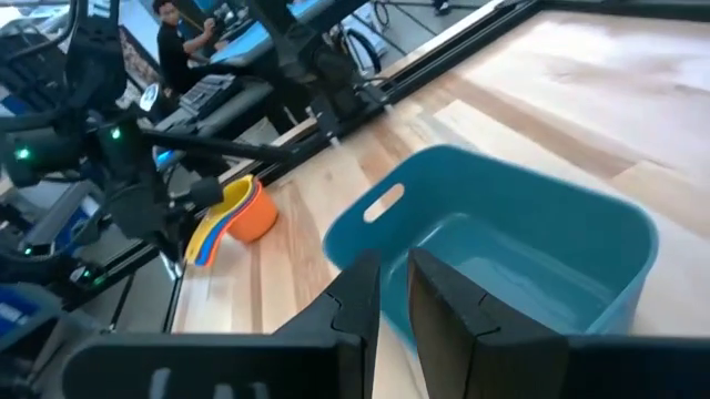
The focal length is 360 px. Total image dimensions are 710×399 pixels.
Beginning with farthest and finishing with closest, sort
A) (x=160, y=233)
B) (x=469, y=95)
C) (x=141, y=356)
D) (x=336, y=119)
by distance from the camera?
(x=336, y=119) → (x=469, y=95) → (x=160, y=233) → (x=141, y=356)

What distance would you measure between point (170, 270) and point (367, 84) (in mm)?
461

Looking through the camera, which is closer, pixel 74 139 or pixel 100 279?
pixel 74 139

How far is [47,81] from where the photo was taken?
47.9 centimetres

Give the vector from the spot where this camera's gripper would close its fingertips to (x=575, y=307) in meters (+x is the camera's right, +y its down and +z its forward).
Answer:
(0.138, 0.054, 0.137)

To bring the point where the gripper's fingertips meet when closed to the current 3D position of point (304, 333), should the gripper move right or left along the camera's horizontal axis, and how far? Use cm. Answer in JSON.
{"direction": "left", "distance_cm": 2.0}

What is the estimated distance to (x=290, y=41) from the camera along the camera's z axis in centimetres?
54.7

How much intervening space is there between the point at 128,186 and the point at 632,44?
0.630 m

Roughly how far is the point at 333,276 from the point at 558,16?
54.1 centimetres

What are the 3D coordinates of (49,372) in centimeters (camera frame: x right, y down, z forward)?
(-188.6, 103.6, 216.9)

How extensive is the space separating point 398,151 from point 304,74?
0.205 meters

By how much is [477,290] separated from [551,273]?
0.233 m

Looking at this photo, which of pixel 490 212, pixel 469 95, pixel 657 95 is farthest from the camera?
pixel 469 95

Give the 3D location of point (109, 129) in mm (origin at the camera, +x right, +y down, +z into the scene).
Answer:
(-289, -84, 412)

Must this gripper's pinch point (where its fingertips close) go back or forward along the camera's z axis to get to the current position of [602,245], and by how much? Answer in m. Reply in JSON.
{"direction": "forward", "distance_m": 0.119}

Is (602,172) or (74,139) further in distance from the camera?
(74,139)

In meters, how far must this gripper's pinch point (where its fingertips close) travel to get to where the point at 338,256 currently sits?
0.207

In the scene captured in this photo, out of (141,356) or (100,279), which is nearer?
(141,356)

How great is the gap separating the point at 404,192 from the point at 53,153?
0.380m

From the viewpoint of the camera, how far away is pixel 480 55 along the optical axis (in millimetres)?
603

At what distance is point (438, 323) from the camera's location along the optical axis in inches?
2.94

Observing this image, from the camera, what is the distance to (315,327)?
0.061m

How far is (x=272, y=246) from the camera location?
499 mm

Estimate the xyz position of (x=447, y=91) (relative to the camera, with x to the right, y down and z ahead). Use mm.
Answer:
(139, -176, 571)

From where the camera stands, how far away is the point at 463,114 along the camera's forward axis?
50.2cm

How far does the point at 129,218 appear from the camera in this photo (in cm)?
43.6

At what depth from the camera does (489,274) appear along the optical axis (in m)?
0.298
